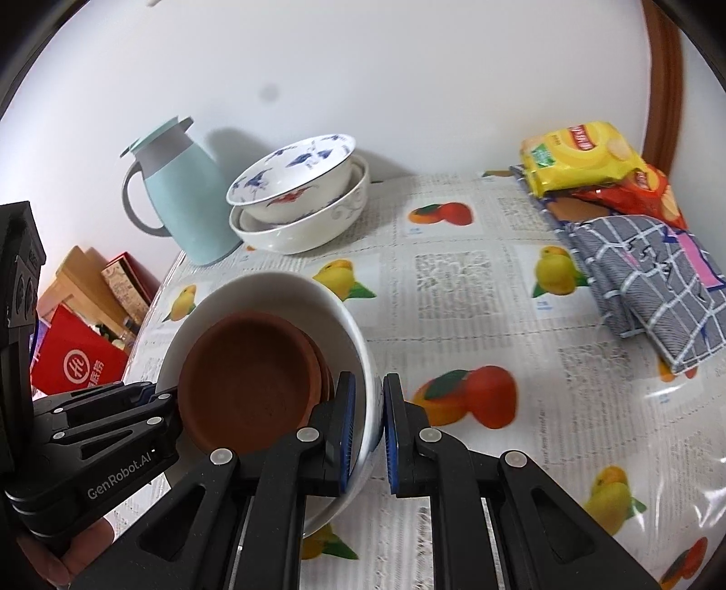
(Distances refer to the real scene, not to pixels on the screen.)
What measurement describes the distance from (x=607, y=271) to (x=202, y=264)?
0.544 metres

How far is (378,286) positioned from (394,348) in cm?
7.3

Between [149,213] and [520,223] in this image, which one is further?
[149,213]

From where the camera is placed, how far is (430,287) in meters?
0.271

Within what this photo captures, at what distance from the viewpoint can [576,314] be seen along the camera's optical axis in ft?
0.711

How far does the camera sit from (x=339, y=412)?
0.295 feet

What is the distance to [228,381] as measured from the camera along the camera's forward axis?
123 millimetres

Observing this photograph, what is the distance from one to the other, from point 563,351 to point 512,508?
0.205 metres

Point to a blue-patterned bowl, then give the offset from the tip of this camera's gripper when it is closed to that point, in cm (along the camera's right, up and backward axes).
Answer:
(295, 177), offset (-11.4, 24.1, -25.8)

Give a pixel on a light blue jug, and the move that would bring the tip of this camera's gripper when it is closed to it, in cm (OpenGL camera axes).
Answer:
(186, 204), offset (-26.1, 18.7, -18.9)

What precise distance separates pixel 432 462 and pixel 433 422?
0.138 meters

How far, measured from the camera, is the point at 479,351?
22.2 cm

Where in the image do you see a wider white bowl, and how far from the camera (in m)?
(309, 227), 0.284 m

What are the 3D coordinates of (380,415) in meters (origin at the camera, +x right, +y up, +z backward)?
(0.004, -0.037, -0.095)

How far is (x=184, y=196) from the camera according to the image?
0.309 metres

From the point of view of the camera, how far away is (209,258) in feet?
1.279

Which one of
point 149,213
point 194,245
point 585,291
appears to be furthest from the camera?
point 149,213

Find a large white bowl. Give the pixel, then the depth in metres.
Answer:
[272,291], 0.135 metres

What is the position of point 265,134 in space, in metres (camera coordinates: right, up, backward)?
(-0.167, 0.284, -0.365)

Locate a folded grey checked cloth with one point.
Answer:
[645,277]

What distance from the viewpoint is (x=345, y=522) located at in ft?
0.542

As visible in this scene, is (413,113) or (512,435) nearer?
(512,435)
